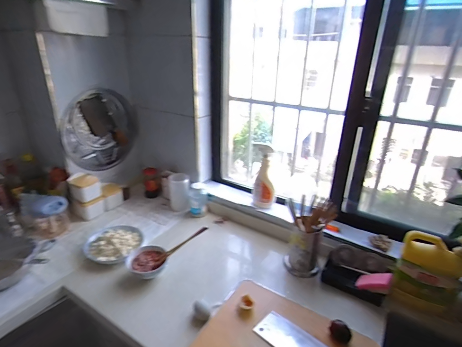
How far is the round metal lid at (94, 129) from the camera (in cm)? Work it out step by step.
Edges: (98, 87), (98, 171)
Actual size ≈ 36.2 cm
Apparent size = 171 − 87 = 84 px
Focal length ≈ 290 px
Distance from the camera = focal length × actual size / apparent size = 290 × 36.2 / 84 = 125.0 cm
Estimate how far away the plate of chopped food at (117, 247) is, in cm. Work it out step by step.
Edges: (84, 253), (143, 236)
Actual size ≈ 21.5 cm
Apparent size = √((143 − 84)² + (253 − 236)²) = 61 px
Distance from the camera = focal length × actual size / apparent size = 290 × 21.5 / 61 = 102.2 cm
